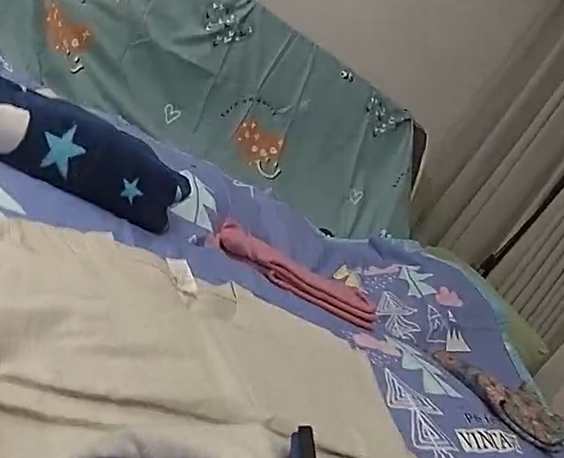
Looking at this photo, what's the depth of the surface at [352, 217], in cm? 155.2 centimetres
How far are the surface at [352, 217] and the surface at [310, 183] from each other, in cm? 16.1 centimetres
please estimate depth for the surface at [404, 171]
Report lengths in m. 1.653 metres
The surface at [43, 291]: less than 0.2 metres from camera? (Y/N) N
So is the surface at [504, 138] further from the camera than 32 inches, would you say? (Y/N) Y
